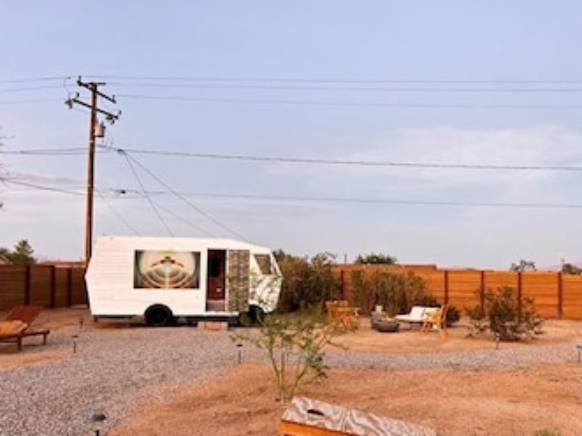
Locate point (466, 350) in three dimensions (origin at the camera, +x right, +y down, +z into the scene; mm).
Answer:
(3475, 2633, 10763)

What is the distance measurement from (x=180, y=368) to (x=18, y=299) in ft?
40.2

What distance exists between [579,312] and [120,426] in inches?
692

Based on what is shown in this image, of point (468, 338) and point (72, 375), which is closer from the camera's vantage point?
point (72, 375)

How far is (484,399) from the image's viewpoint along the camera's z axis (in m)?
6.01

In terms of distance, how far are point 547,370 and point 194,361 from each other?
5.51 m

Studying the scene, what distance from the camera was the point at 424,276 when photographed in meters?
18.8

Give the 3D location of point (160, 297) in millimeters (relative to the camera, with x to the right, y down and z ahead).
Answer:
(-3318, 2102, 14660)

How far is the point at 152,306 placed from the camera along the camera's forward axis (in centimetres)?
1459

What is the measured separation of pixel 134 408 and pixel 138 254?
9035mm

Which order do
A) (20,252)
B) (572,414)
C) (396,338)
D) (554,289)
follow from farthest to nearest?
(20,252) > (554,289) > (396,338) > (572,414)

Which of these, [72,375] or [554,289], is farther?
[554,289]

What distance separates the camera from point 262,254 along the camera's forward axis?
590 inches

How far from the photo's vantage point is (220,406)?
5.80 meters

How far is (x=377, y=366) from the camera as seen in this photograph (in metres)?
8.66

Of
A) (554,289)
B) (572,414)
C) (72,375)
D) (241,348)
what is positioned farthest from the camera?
(554,289)

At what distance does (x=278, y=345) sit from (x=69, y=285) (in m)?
16.1

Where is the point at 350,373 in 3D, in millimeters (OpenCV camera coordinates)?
(865, 2246, 7910)

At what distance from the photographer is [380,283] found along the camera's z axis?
1844 centimetres

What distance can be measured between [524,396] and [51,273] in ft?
58.1

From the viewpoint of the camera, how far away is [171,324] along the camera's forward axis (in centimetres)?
1482

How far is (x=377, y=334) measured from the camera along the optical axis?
13.7 m

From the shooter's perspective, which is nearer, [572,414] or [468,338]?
[572,414]
